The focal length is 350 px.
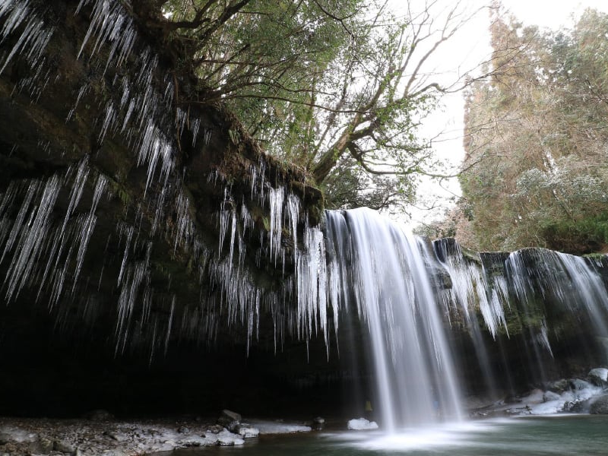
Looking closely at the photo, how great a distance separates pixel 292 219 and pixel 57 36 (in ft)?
14.6

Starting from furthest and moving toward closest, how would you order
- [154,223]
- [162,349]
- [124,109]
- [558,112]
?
[558,112] > [162,349] > [154,223] > [124,109]

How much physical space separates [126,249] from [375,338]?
621cm

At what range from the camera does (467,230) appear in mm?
18654

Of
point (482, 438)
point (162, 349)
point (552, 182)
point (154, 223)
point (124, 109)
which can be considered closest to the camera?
point (124, 109)

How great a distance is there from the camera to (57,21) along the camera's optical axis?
154 inches

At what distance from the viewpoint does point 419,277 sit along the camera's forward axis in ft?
30.2

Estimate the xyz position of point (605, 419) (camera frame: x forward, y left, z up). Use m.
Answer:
(7.88, -6.96, -4.42)

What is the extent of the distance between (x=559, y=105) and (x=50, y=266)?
834 inches

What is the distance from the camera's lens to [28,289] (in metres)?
5.89

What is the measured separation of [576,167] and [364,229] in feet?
34.2

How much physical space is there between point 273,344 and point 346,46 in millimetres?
7524

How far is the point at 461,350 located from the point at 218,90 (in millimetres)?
9864

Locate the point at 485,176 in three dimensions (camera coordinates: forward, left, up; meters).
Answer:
(17.51, -9.24, 2.61)

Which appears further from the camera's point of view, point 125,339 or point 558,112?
point 558,112

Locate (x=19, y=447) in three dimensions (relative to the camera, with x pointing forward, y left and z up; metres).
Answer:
(4.61, 3.72, -2.86)

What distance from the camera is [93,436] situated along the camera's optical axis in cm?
569

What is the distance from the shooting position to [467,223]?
18778 mm

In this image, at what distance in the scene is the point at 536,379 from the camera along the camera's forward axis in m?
12.0

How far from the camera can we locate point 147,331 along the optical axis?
7509 millimetres

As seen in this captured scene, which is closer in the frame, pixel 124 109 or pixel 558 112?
pixel 124 109

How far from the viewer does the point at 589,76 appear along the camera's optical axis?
16586mm

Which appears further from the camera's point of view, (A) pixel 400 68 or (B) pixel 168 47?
(A) pixel 400 68
